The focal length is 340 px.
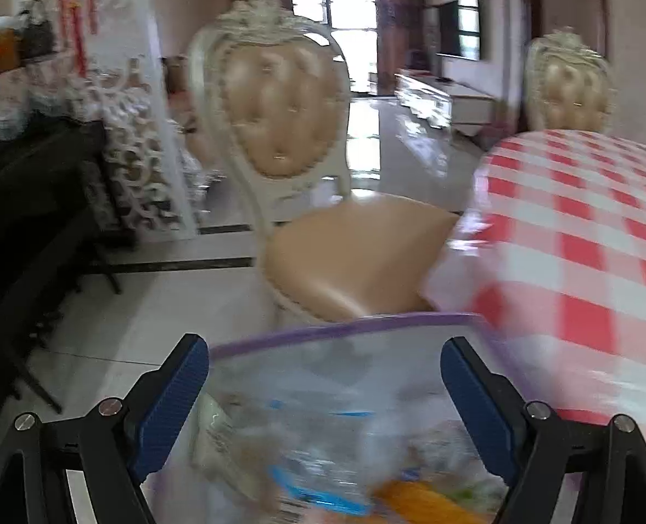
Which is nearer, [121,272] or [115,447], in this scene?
[115,447]

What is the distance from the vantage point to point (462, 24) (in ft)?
8.93

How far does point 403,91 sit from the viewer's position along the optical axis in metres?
3.90

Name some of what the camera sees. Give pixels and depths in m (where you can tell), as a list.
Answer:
- purple seal (365, 326): 0.250 m
- red-and-white checked cloth (620, 252)
- tan seat (285, 154): 0.834 m

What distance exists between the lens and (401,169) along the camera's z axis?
97.93 inches

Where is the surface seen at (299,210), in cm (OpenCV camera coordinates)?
(-7.1, -15.5, 100.7)

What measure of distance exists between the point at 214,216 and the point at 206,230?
13.5cm

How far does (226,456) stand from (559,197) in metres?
0.48

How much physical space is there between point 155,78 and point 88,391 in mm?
1364

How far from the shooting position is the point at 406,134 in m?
3.22

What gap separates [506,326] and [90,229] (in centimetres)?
152.3

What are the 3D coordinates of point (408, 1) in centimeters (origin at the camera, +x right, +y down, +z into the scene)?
(123.3, -373.8, 369.0)

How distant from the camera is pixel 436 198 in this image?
6.780 feet

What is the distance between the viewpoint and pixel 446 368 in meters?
0.11

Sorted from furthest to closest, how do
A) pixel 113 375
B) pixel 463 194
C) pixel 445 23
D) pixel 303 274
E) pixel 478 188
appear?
1. pixel 445 23
2. pixel 463 194
3. pixel 113 375
4. pixel 303 274
5. pixel 478 188

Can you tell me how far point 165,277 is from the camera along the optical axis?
148.2 cm

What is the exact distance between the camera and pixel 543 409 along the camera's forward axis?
0.07 metres
